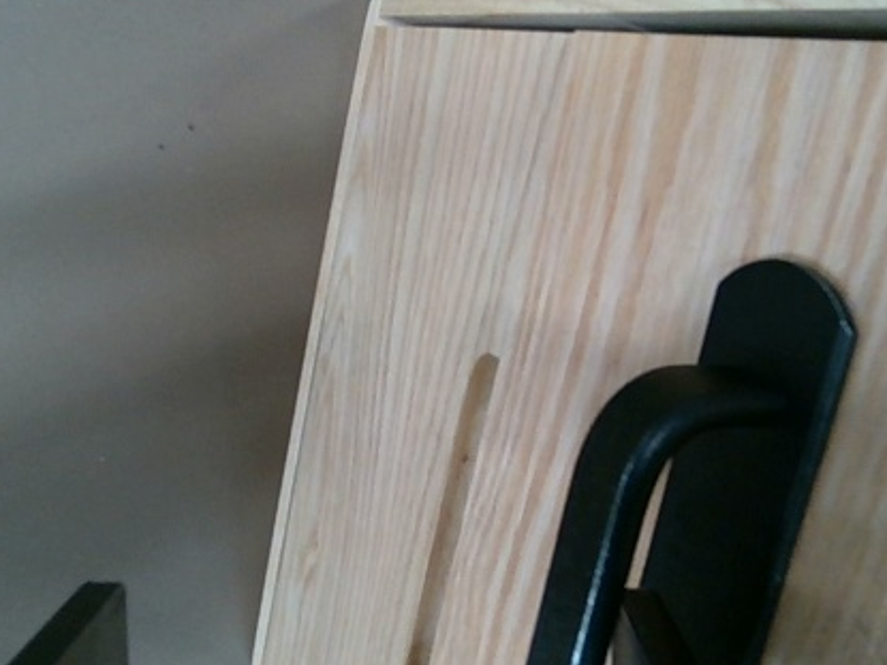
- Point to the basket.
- The camera can't see the basket from here.
- How far should you strafe to line up with the long black bar handle at pixel <590, 578> in m?
- right 0.040 m
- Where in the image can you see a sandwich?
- I can't tell, because I don't see any sandwich.
